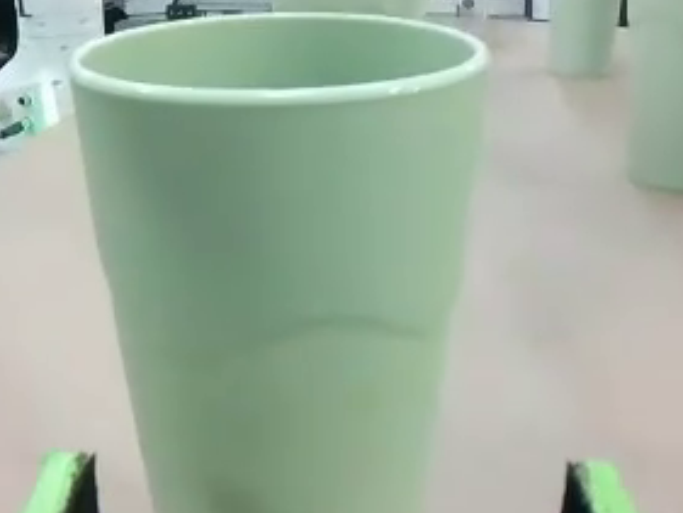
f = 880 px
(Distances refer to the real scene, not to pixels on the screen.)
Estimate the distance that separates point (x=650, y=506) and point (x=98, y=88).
0.234 m
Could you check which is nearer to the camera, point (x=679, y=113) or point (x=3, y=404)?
Point (x=3, y=404)
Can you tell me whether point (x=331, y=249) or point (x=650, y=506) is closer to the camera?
Point (x=331, y=249)
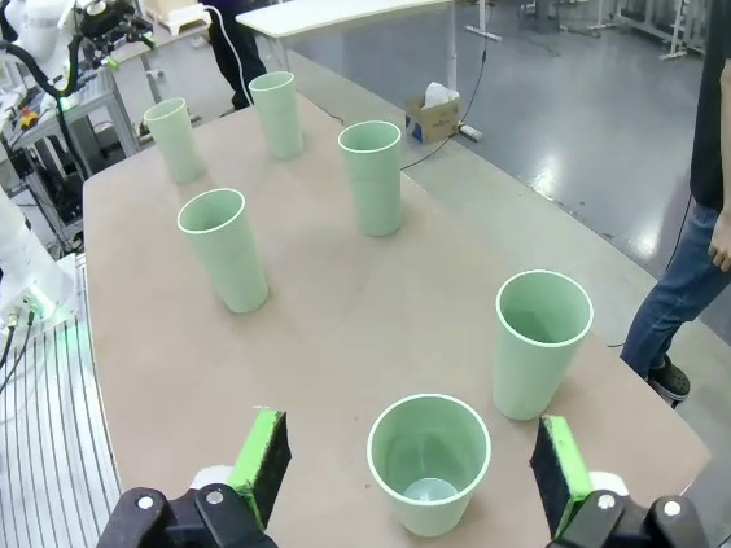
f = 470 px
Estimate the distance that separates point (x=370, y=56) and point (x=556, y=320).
4.115 m
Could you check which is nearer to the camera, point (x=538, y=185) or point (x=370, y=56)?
Point (x=538, y=185)
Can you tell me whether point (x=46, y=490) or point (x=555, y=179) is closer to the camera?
Point (x=46, y=490)
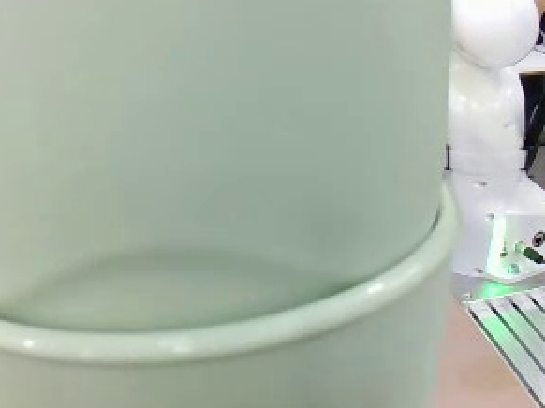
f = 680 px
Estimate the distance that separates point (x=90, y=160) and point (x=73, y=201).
0.005 m
